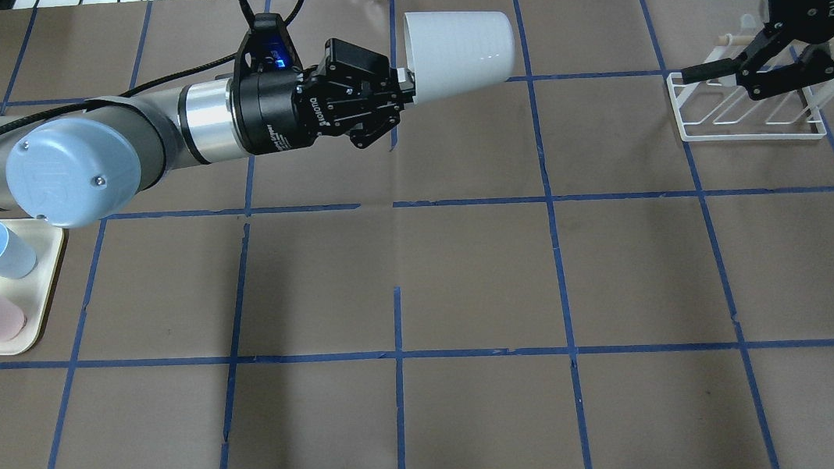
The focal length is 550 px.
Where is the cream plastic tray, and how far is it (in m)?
(33, 293), 0.852 m
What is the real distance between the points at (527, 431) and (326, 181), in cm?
48.4
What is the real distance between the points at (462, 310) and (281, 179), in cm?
36.8
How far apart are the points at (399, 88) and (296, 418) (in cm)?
49.6
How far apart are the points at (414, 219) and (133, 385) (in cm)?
48.1
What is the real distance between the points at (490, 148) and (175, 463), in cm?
66.8
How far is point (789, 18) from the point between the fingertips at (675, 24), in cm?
7.6
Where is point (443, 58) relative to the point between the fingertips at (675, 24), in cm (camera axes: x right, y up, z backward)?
-19.1, -3.2, 1.5
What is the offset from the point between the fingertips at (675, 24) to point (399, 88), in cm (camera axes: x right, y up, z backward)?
-22.5, -4.3, -4.0
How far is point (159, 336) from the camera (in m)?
0.811
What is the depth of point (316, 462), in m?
0.734
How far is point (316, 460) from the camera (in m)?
0.735
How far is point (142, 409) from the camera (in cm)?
77.1
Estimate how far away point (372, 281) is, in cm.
83.2
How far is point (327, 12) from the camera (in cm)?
105.9
